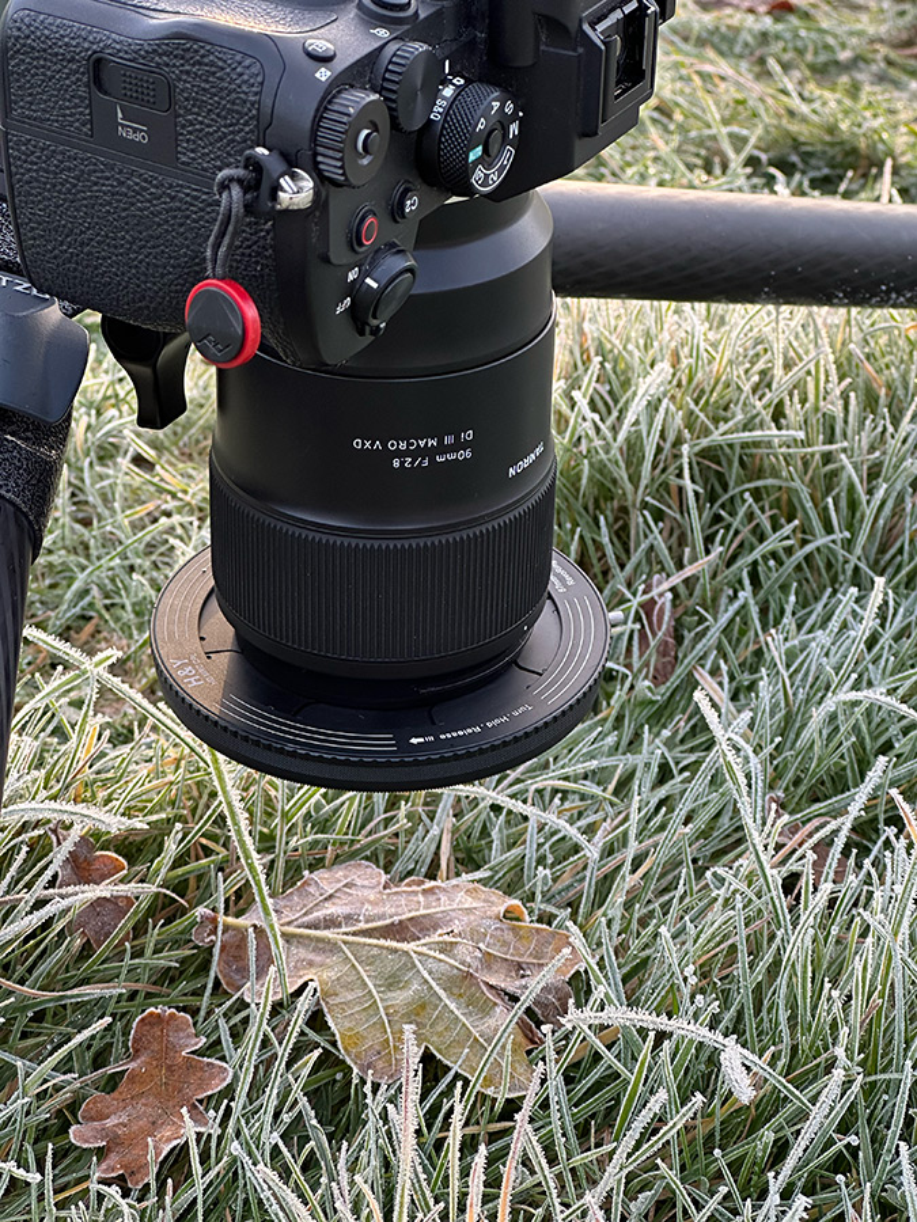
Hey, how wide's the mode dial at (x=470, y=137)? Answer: 23 millimeters
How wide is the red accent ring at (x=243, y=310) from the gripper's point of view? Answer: 17 millimeters
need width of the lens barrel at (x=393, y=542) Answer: 94 millimeters
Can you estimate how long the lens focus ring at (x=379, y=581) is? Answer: 75 millimeters
